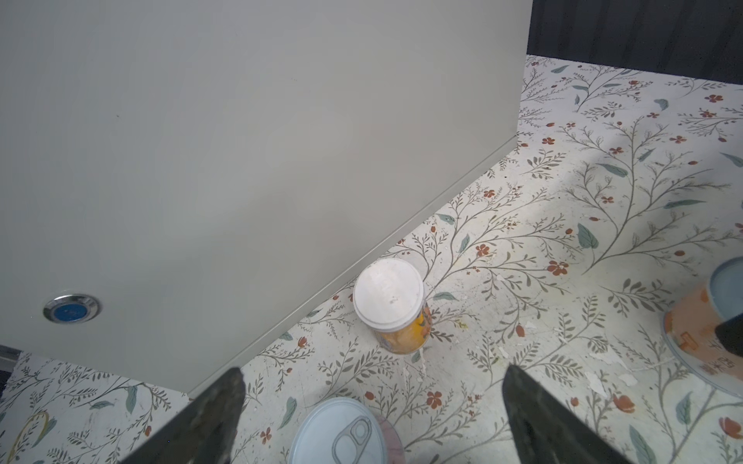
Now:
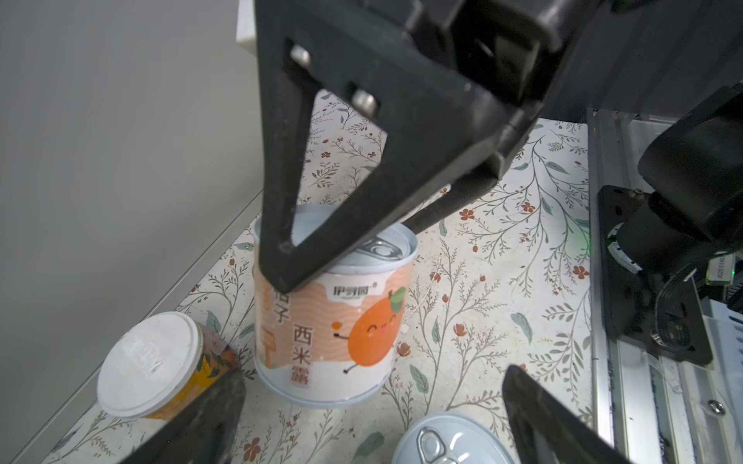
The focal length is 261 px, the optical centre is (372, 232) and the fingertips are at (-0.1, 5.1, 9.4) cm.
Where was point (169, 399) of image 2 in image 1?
[398, 329]
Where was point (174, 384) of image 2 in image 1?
[404, 320]
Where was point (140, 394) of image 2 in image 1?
[382, 315]
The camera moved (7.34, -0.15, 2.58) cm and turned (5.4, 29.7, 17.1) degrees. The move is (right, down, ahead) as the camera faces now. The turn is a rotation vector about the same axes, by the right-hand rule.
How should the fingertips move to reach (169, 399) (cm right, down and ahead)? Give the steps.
Match in image 1: (398, 329)
Lens distortion: small
Corrected for the turn = (398, 329) rotated by (-5.4, -29.7, -17.1) degrees = (292, 373)
Shift in x = 292 - 169 = 123 px
Pixels from centre = 292 - 372 = -80 px
Depth = (focal length * move right - pixels from centre * move ahead) / shift = (261 * 7.34 - (-80) * 2.58) / 123 = (1915.74 - (-206.4)) / 123 = 2122.14 / 123 = 17.3 cm
Right of the camera: about -13.5 cm
Down from the camera: about 10.4 cm
Offset = (right, down, depth) - fingertips = (-13.5, 10.4, 17.3) - (-0.1, 5.1, 9.4) = (-13.4, 5.3, 7.9) cm
Between the fingers? no
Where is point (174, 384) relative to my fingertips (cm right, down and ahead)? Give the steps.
Match in image 1: (404, 320)
Lens distortion: small
Corrected for the turn = (404, 320) rotated by (-5.4, -29.7, -17.1) degrees = (296, 360)
Shift in x = 296 - 174 = 122 px
Pixels from centre = 296 - 372 = -76 px
Depth = (focal length * move right - pixels from centre * move ahead) / shift = (261 * 7.34 - (-76) * 2.58) / 122 = (1915.74 - (-196.08)) / 122 = 2111.82 / 122 = 17.3 cm
Right of the camera: about -13.1 cm
Down from the camera: about 9.4 cm
Offset = (right, down, depth) - fingertips = (-13.1, 9.4, 17.3) - (-0.1, 5.1, 9.4) = (-13.0, 4.3, 7.9) cm
Between the fingers? no
